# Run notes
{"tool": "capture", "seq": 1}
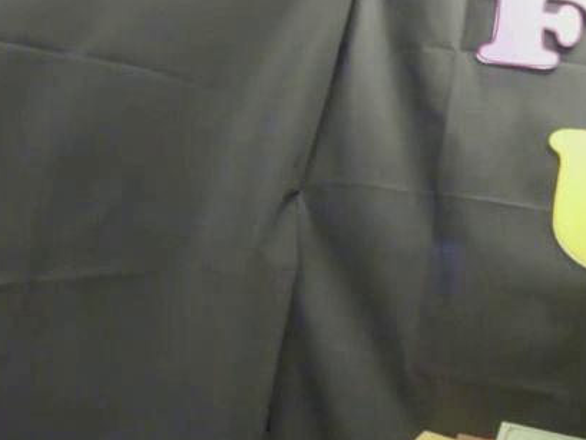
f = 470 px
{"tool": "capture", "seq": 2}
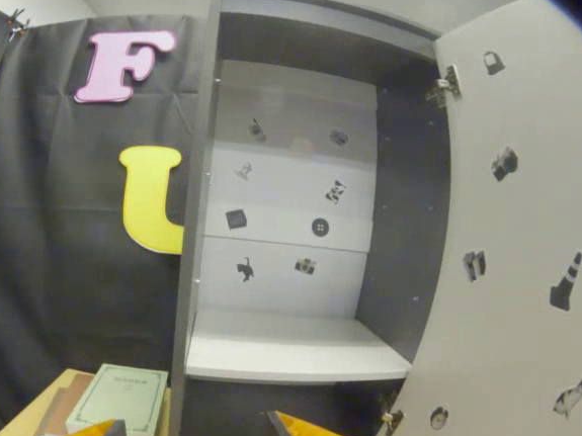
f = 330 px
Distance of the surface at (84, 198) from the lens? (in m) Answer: 0.728 m
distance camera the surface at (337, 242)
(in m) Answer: 0.698 m
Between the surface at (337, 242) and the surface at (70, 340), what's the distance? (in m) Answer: 0.784 m
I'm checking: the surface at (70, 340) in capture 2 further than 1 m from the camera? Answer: no
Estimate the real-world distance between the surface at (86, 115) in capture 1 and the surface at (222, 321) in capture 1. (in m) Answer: 0.476 m
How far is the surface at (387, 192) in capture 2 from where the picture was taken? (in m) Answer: 0.658 m
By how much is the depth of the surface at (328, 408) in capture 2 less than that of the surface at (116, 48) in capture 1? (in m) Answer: 0.092 m
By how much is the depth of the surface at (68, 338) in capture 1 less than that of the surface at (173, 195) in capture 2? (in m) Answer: 0.167 m
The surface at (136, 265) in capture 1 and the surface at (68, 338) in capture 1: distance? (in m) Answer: 0.171 m
